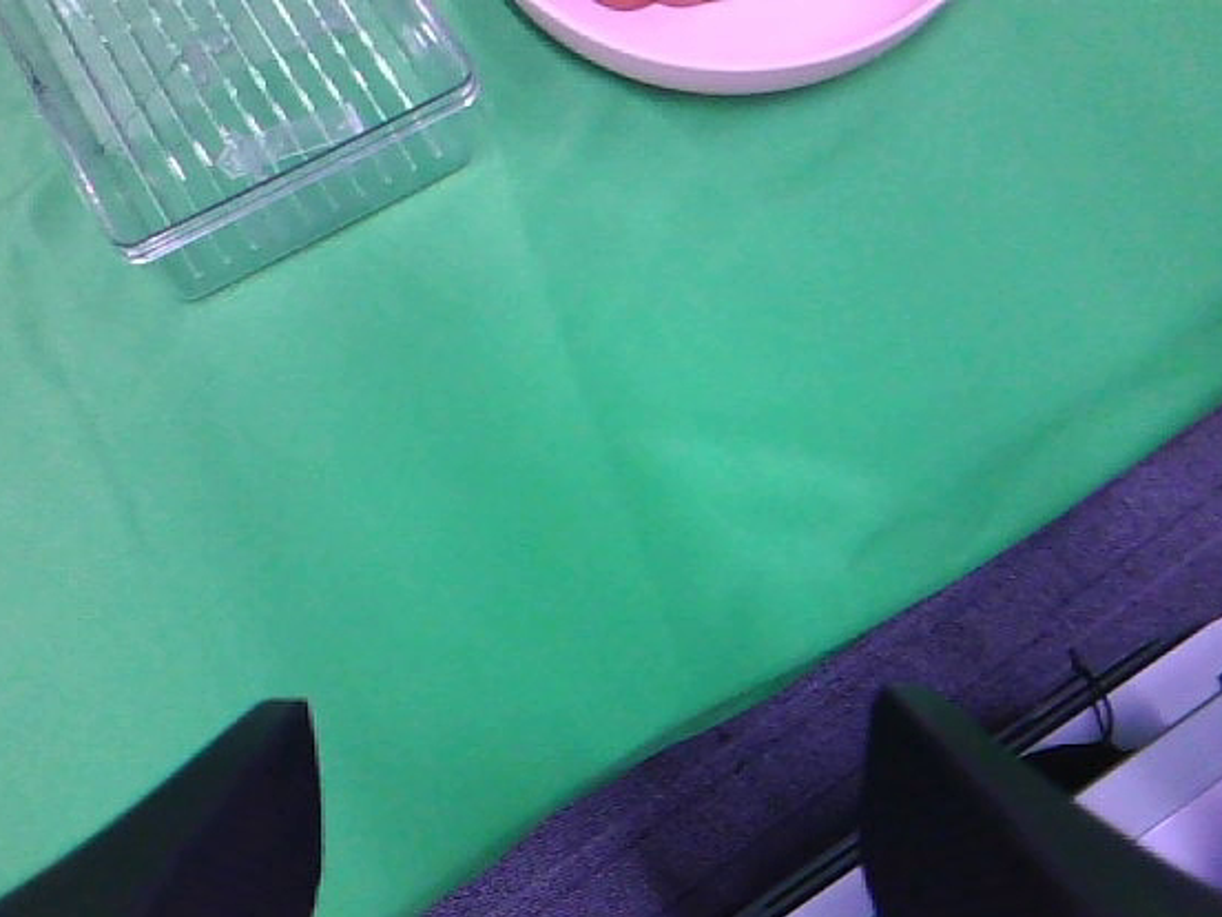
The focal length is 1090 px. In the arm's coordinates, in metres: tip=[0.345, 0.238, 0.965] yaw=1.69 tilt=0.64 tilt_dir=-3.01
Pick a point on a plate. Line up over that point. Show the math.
Plate: pixel (711, 45)
Where the gripper would land: (576, 784)
Offset right in the picture ≈ 0.047 m
Offset up in the picture ≈ 0.260 m
Picture right, in the arm's axes = (cos(yaw), sin(yaw)) = (cos(1.69), sin(1.69)) = (-0.119, 0.993)
Picture up, in the arm's axes = (-sin(yaw), cos(yaw)) = (-0.993, -0.119)
Move = offset right × picture right + offset up × picture up = 0.047 × (-0.119, 0.993) + 0.260 × (-0.993, -0.119) = (-0.264, 0.016) m
Target = tip + move = (0.345, 0.238) + (-0.264, 0.016) = (0.081, 0.254) m
Distance to move = √((-0.264)² + 0.016²) = 0.264 m
Lined up to begin with (within 0.02 m)? 0.264 ≥ 0.02, so no
